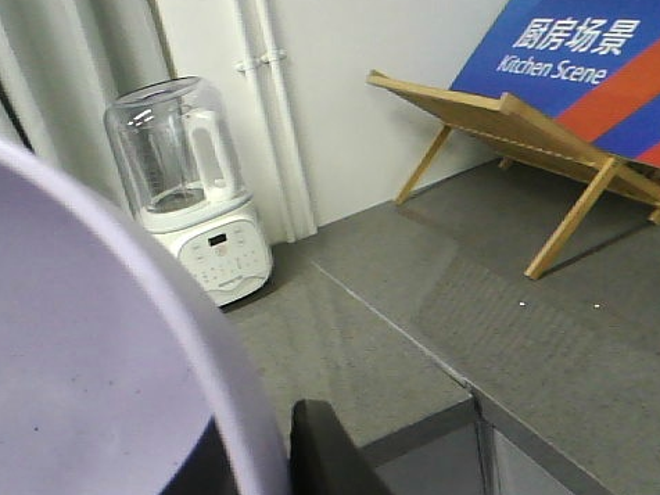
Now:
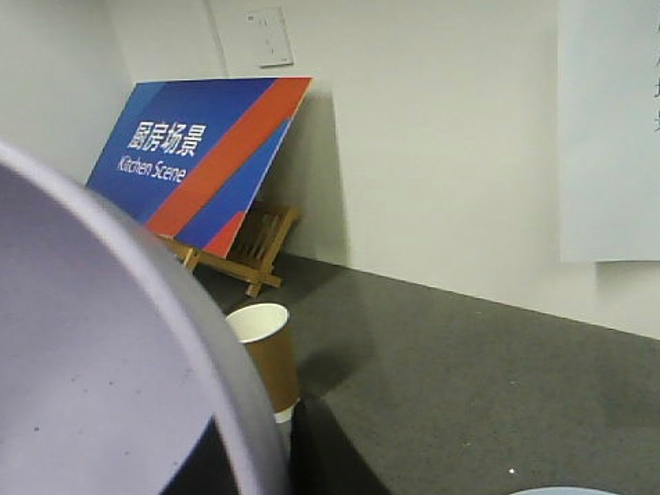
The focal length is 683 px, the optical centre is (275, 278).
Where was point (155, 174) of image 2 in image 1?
[558, 74]
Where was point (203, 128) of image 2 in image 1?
[634, 23]
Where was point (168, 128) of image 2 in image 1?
[577, 24]
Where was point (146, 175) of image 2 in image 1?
[542, 76]
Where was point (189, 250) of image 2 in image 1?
[608, 159]
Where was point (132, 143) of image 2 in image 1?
[520, 42]
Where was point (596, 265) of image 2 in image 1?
out of view
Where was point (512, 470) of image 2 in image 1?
out of view
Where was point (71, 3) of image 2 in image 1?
out of view
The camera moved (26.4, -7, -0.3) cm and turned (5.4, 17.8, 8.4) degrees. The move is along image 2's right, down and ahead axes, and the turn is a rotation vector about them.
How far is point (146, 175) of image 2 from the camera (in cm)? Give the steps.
Match in image 1: (542, 76)
Lens distortion: small
Without the rotation = (542, 76) rotated by (-5.4, -17.8, -8.4) degrees = (290, 136)
Parallax in x = 290 − 146 = 144 px
Pixels from centre = 290 − 275 = 15 px
Depth = (focal length × move right − pixels from centre × move ahead) / parallax = (683 × 26.4 − 15 × (-0.3)) / 144 = (18031.2 − (-4.5)) / 144 = 18035.7 / 144 = 125.2 cm
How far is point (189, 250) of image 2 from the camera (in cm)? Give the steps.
Match in image 1: (608, 159)
Lens distortion: small
Without the rotation = (608, 159) rotated by (-5.4, -17.8, -8.4) degrees = (357, 204)
Parallax in x = 357 − 189 = 168 px
Pixels from centre = 357 − 275 = 82 px
Depth = (focal length × move right − pixels from centre × move ahead) / parallax = (683 × 26.4 − 82 × (-0.3)) / 168 = (18031.2 − (-24.6)) / 168 = 18055.8 / 168 = 107.5 cm
